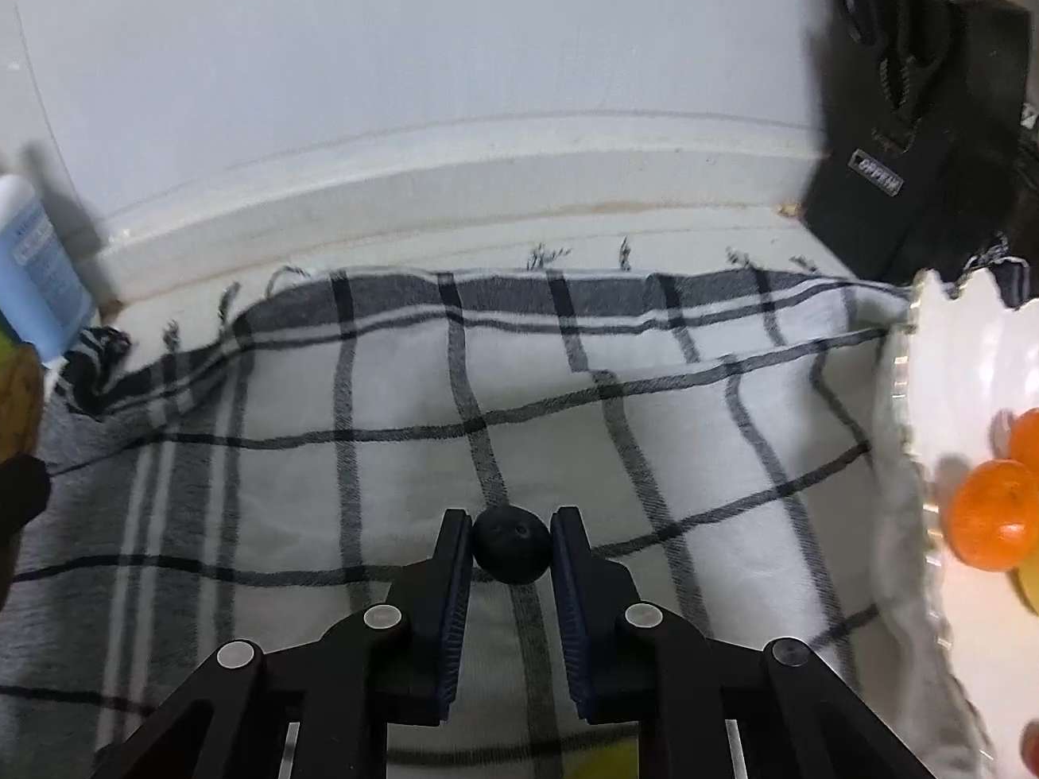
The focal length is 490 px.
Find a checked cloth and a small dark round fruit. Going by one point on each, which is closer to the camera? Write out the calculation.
Checked cloth: pixel (360, 484), depth ≈ 17.5 cm
Small dark round fruit: pixel (511, 545), depth ≈ 11.8 cm
Depths: 11.8 < 17.5
Closer to the camera: small dark round fruit
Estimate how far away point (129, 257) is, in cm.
24.2
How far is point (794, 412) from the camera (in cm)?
18.9
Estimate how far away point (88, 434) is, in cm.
17.6
